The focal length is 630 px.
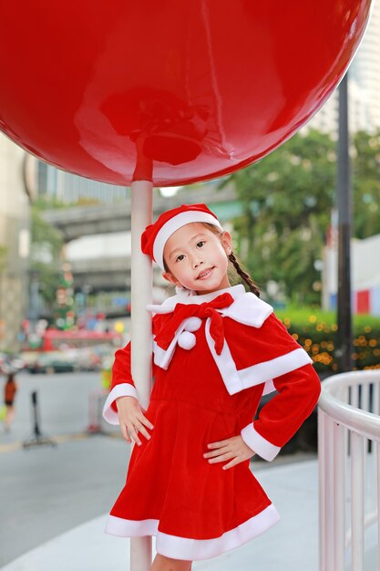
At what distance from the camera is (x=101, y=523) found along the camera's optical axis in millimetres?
3213

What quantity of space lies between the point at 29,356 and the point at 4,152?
384 inches

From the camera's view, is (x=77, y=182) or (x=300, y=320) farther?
(x=77, y=182)

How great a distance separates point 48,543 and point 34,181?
25043 mm

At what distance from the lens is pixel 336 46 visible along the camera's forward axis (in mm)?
1579

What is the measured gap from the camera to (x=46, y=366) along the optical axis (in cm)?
1850

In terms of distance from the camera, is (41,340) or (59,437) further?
(41,340)

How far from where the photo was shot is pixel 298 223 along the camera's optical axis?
1503 cm

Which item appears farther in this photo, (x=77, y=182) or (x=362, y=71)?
(x=77, y=182)

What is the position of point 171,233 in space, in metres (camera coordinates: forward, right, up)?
(1.71, -0.05, 0.14)

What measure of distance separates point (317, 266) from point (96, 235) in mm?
20982

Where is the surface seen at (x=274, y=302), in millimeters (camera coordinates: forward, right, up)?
(16516, 2210, -440)

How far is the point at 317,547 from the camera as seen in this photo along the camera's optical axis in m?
2.92

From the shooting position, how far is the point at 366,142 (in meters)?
14.7

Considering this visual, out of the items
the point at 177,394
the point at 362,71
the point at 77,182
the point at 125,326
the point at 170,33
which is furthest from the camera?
the point at 77,182

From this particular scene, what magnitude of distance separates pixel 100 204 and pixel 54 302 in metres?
5.58

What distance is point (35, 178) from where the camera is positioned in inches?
1069

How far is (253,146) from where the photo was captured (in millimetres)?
1756

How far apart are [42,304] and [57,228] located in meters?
4.55

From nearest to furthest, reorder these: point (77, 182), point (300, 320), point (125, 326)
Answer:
point (300, 320)
point (125, 326)
point (77, 182)

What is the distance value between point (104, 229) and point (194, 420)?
104 ft

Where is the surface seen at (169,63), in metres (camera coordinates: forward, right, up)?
(1.46, -0.05, 0.51)

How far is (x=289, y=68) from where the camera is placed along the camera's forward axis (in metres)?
1.54
